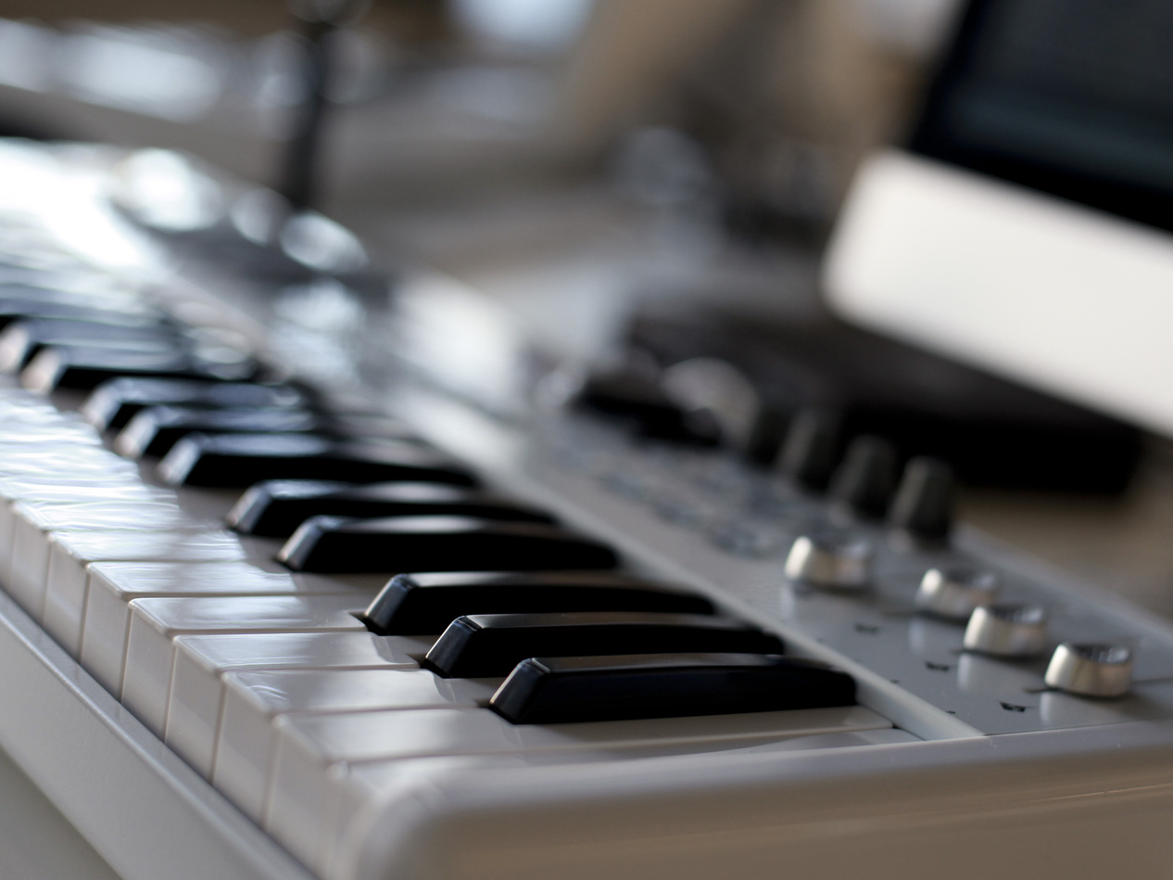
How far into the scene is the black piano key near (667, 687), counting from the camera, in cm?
It's 41.9 cm away.
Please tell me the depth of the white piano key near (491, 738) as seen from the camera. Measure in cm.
Estimated at 38.7 cm.
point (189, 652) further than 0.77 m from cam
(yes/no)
No
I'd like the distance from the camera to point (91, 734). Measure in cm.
About 41.4 cm.
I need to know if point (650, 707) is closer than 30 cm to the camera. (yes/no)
No
